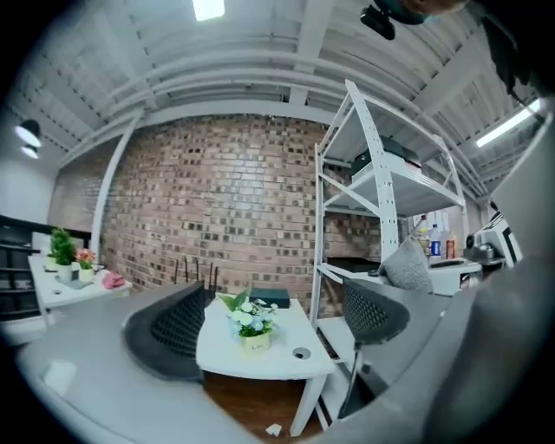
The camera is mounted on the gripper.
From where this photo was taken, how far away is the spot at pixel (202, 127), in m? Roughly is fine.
1.02 m
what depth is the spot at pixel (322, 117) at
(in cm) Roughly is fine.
113 cm
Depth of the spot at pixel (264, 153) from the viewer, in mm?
1011 mm
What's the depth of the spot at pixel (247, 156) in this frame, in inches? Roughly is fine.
39 in
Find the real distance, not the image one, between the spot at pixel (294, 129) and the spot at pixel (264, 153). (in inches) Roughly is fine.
16 in
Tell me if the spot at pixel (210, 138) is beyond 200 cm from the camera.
no
